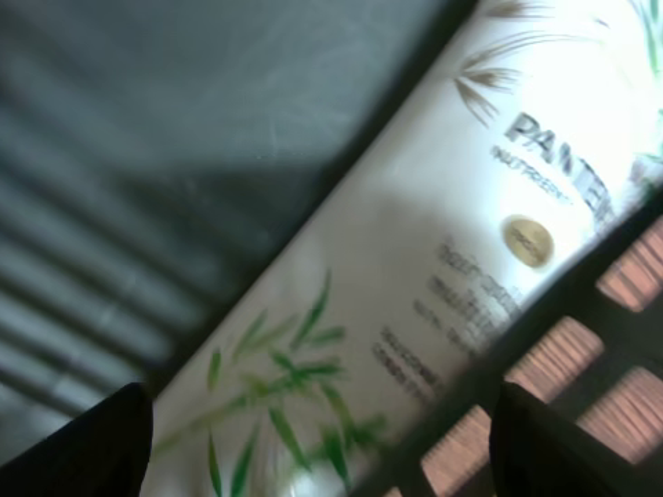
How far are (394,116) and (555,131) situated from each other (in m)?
0.040

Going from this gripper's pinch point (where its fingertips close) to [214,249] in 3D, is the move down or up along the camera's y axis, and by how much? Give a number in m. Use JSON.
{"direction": "up", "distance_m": 0.034}

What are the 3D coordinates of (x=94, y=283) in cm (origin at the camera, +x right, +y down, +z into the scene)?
(-6.5, 1.0, 12.0)

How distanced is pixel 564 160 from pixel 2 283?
0.460ft

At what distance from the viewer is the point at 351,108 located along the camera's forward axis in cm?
11.7

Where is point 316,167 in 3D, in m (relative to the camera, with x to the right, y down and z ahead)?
(-0.004, -0.022, 0.121)

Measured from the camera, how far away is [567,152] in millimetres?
94

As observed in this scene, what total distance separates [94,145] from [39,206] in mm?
22

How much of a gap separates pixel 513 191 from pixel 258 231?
2.56 inches

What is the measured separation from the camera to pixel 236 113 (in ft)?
0.371

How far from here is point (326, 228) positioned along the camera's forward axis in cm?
11.2

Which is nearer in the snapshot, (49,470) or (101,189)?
(49,470)

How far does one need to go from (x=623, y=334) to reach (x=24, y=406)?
166 mm

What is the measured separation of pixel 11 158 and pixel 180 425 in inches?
3.07

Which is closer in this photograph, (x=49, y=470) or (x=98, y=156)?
(x=49, y=470)

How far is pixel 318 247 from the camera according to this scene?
11.1 cm

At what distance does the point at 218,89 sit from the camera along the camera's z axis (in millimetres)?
111

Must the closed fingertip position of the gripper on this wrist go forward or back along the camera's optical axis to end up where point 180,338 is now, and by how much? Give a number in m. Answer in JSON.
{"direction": "forward", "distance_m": 0.035}

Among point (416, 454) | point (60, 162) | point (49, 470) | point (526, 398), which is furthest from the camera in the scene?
point (416, 454)

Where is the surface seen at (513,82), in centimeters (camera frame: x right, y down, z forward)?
(3.8, -3.5, 9.6)

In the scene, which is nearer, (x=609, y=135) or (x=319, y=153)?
(x=609, y=135)

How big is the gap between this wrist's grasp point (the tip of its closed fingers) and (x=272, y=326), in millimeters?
23

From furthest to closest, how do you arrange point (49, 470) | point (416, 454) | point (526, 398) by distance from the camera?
point (416, 454) > point (526, 398) > point (49, 470)

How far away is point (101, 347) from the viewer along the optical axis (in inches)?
4.97

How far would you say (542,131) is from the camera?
0.309 ft

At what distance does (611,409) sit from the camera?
0.108 meters

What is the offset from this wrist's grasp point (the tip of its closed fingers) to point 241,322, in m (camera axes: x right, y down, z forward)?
(-0.019, -0.014, 0.024)
